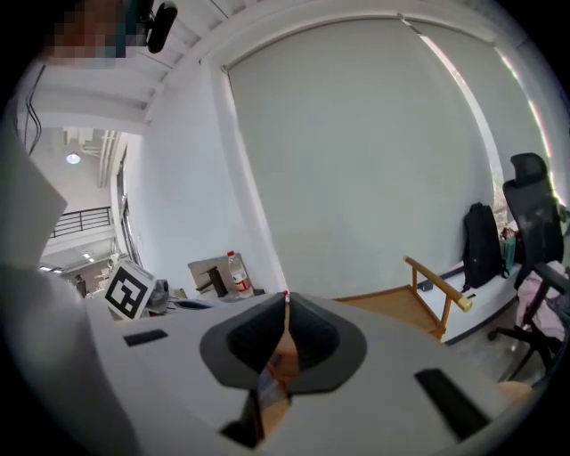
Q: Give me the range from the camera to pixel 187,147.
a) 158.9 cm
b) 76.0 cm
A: b
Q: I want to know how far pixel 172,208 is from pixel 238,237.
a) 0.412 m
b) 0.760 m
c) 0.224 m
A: b
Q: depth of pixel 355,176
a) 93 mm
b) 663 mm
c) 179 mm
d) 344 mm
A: b
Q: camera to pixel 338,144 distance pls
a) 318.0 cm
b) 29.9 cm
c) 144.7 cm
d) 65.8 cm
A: d
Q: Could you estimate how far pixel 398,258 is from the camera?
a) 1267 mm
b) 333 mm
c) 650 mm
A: c
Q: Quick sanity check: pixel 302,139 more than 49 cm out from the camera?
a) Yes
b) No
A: a
